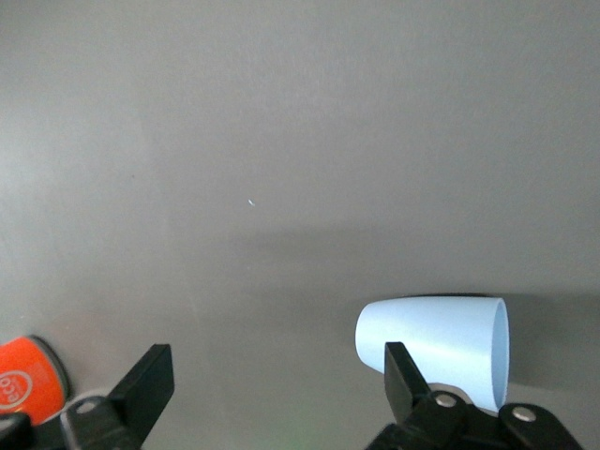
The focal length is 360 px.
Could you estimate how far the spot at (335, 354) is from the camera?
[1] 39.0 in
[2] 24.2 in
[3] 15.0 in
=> 3
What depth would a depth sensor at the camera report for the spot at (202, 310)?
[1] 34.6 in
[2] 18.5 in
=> 2
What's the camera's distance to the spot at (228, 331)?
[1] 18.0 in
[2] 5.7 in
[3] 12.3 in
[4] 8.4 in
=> 1
